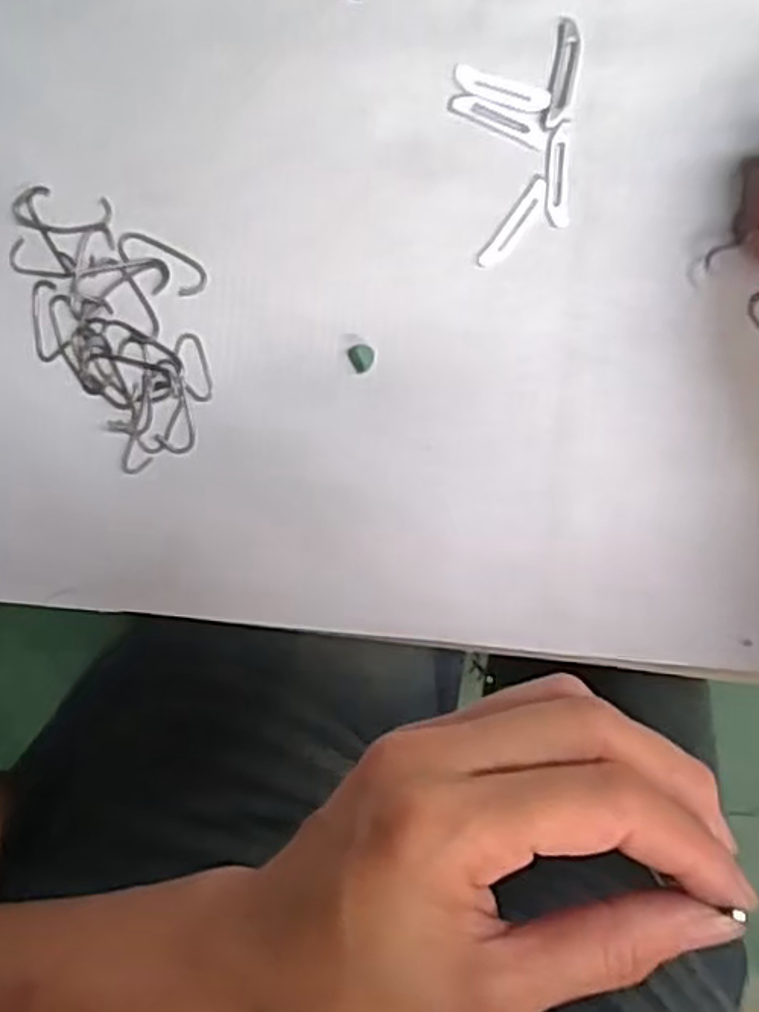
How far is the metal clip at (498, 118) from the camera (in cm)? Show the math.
Edges: (455, 84), (564, 129)
Real size ~ 4.0 cm
Size in the image = sqrt((564 - 455)**2 + (129 - 84)**2) = 118 px
Focal length ~ 920 px
Depth = focal length * real size / size in the image = 920 * 4.0 / 118 = 31.2 cm
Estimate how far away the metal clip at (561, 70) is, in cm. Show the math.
Edges: (573, 19), (555, 122)
Real size ~ 3.5 cm
Size in the image = sqrt((573 - 555)**2 + (122 - 19)**2) = 105 px
Depth = focal length * real size / size in the image = 920 * 3.5 / 105 = 30.7 cm
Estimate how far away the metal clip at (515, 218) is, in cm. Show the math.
Edges: (545, 181), (483, 268)
Real size ~ 3.7 cm
Size in the image = sqrt((545 - 483)**2 + (268 - 181)**2) = 107 px
Depth = focal length * real size / size in the image = 920 * 3.7 / 107 = 31.8 cm
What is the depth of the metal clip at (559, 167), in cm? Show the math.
Edges: (562, 122), (560, 229)
Real size ~ 3.6 cm
Size in the image = sqrt((562 - 560)**2 + (229 - 122)**2) = 107 px
Depth = focal length * real size / size in the image = 920 * 3.6 / 107 = 31.0 cm
